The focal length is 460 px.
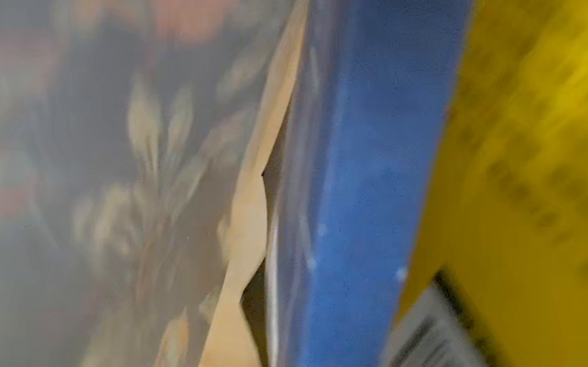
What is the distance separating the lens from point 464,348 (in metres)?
0.096

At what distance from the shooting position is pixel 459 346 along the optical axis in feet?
0.320

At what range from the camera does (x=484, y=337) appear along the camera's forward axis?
9.3cm

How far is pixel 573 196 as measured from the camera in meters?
0.079

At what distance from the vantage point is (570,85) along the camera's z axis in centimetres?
8.0

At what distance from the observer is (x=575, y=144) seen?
7.9 centimetres
